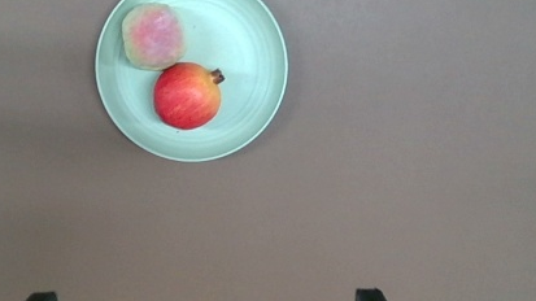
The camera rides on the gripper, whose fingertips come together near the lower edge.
Checking: how far is the red fruit at (187, 92) from my camera right now (inches)? Answer: 22.1
Does reaching the red fruit at (187, 92) mean moving the hand left or right? Answer: left
